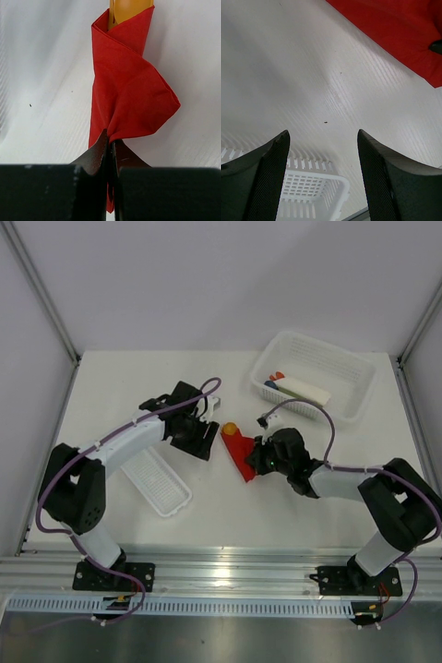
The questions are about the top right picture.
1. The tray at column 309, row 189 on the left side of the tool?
Yes.
